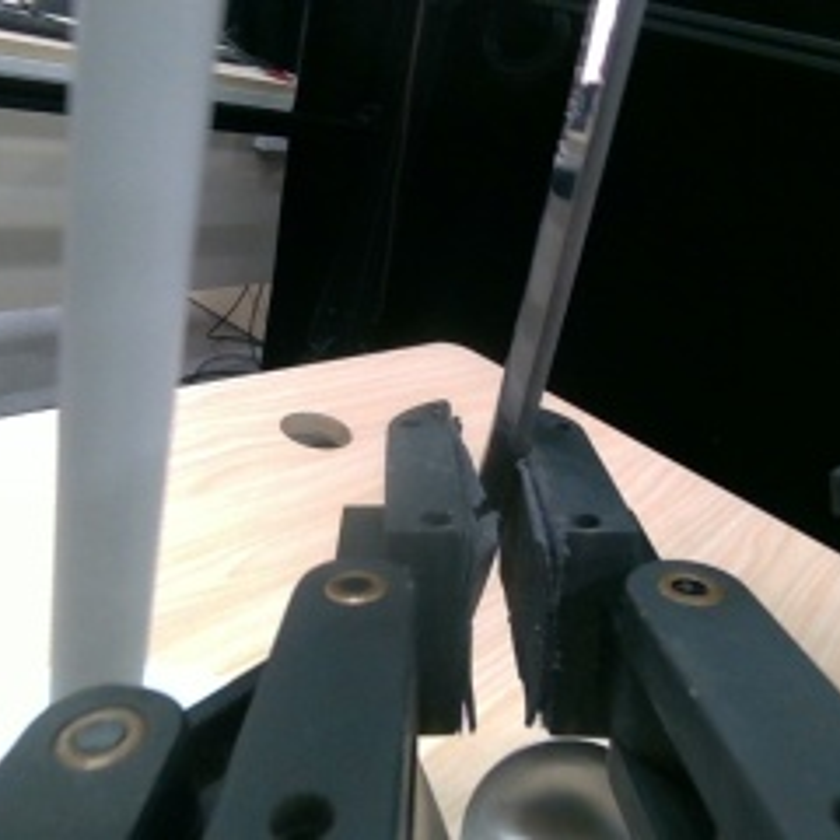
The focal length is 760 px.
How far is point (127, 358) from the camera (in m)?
0.12
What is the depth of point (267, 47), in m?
1.84
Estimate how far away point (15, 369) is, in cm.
163.3
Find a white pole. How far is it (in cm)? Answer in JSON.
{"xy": [145, 43], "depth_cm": 9.7}
